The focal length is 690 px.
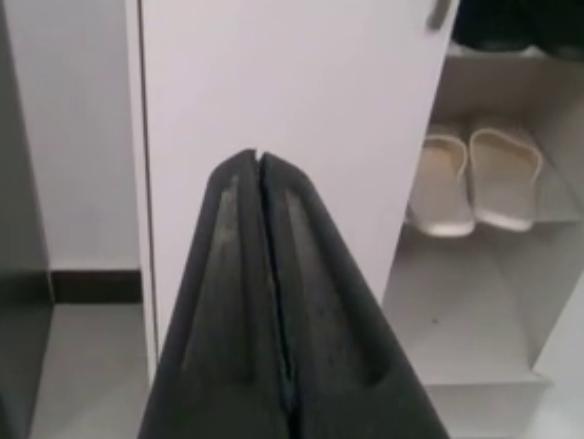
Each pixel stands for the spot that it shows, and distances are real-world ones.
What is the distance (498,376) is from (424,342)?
0.085 metres

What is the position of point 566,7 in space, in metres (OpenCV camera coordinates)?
(0.233, -0.182, 0.620)

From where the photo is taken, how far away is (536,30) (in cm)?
60.4

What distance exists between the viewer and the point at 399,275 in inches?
35.38

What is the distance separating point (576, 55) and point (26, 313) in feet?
2.110

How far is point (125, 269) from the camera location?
0.954 meters

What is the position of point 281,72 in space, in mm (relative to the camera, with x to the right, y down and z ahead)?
(-9, -109, 513)

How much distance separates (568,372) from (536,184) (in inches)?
8.13

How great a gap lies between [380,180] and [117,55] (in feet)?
1.159

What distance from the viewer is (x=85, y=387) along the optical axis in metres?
0.873

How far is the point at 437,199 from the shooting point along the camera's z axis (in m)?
0.704

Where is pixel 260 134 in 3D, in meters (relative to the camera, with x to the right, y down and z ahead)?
(-0.026, -0.067, 0.542)

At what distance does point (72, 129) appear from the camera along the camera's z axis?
0.810 meters

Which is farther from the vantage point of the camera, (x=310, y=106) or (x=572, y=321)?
(x=572, y=321)

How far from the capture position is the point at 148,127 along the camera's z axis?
1.736ft

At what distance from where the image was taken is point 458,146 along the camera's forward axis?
2.434ft

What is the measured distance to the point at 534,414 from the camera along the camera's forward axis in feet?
2.762

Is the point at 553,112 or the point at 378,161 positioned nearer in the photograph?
the point at 378,161

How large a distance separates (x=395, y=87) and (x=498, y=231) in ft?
1.468

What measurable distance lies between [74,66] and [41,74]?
0.042 metres

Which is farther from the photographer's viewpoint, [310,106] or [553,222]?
[553,222]
